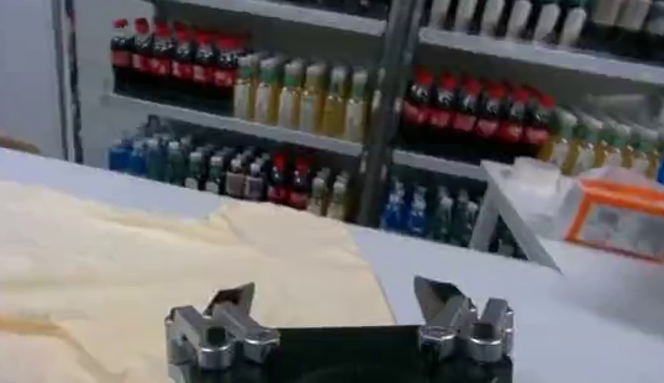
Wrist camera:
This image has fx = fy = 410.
* **relative depth the spot at pixel (367, 151) wrt the T-shirt at (75, 267):** 0.870m
* **real distance the T-shirt at (75, 267) to the spot at pixel (228, 157):** 1.115m
* **distance camera to the spot at pixel (462, 83):** 1.256m
